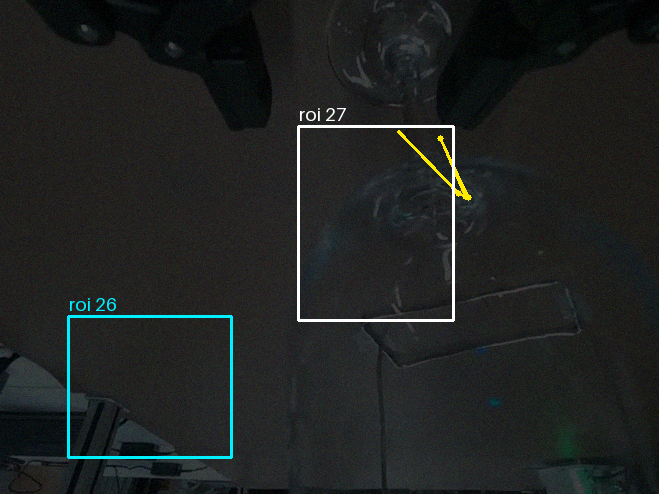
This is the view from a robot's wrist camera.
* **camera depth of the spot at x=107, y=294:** 0.370 m
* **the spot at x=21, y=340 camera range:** 0.462 m
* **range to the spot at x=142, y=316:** 0.404 m
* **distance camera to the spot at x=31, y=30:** 0.177 m
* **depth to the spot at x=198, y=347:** 0.466 m
